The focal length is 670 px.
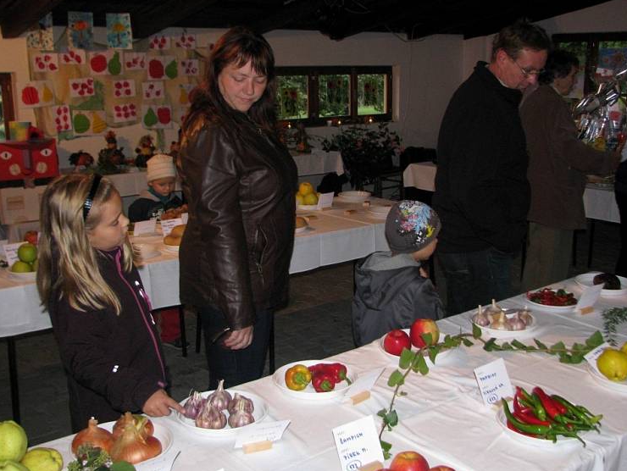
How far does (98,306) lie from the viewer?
165cm

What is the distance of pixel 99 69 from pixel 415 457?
6.32 m

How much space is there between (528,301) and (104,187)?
144 centimetres

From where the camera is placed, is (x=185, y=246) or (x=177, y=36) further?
(x=177, y=36)

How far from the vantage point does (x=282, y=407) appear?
1576 mm

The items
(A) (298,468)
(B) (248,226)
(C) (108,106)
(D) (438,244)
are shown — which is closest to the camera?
(A) (298,468)

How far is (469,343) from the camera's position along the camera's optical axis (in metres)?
1.91

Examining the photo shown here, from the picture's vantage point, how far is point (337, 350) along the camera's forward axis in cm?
375

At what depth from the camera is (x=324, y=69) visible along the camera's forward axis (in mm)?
8417

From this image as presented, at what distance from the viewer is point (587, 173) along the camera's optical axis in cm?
277

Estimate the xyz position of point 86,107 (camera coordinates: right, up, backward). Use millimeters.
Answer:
(-2264, 1278, -6693)

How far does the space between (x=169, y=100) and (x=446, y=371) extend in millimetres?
6128

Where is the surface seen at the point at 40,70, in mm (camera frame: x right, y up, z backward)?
(-2570, 1550, -6330)

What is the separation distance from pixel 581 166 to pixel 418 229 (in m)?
1.03

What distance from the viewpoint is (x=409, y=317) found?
6.82 feet

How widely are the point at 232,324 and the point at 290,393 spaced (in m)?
0.30

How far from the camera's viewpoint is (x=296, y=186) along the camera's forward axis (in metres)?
1.96

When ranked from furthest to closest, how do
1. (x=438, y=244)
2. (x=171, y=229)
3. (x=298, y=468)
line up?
1. (x=171, y=229)
2. (x=438, y=244)
3. (x=298, y=468)

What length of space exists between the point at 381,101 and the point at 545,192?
6.48 m

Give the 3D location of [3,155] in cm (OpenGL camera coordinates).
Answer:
(-249, 64, -541)

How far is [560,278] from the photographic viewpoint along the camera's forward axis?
2962 mm

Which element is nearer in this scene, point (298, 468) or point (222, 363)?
point (298, 468)

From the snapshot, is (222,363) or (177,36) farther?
(177,36)
